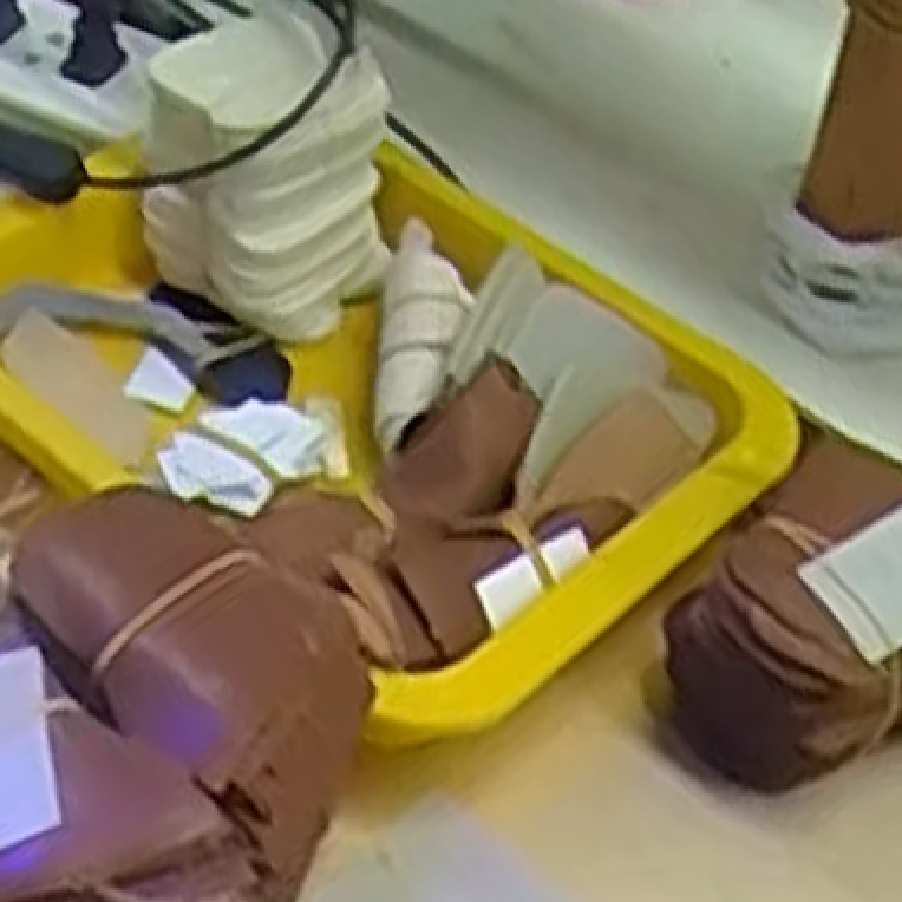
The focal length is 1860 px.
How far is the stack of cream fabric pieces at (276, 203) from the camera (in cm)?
65.9
